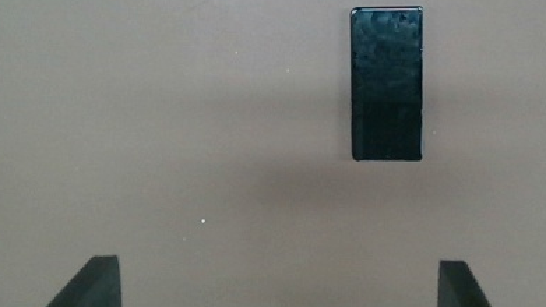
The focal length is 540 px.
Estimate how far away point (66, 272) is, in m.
0.58
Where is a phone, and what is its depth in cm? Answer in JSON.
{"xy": [387, 32], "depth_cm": 53.8}
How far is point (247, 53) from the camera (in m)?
0.55
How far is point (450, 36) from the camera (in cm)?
54.6
